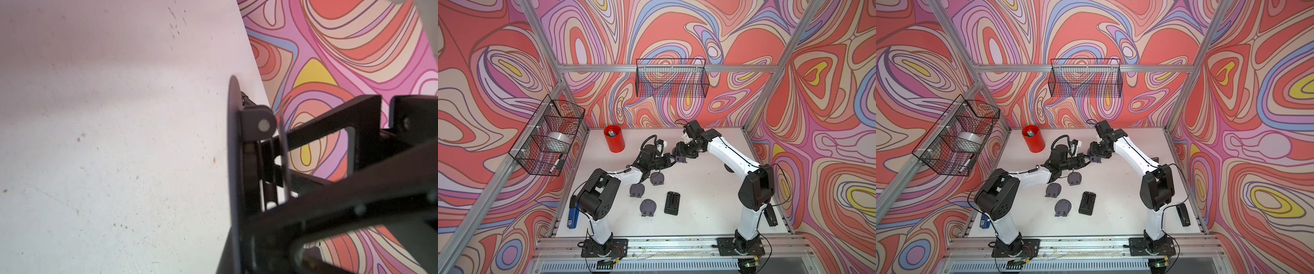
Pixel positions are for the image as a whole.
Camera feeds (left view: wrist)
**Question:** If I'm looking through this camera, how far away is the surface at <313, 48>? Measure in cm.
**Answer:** 55.0 centimetres

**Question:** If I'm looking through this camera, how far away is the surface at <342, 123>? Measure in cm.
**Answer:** 12.0 centimetres

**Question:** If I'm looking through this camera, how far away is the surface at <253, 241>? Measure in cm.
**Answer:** 7.0 centimetres

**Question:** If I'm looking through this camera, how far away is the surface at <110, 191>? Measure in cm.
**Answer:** 20.9 centimetres

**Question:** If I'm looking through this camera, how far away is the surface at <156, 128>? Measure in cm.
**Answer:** 26.4 centimetres

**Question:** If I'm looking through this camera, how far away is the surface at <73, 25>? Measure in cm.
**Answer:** 21.0 centimetres

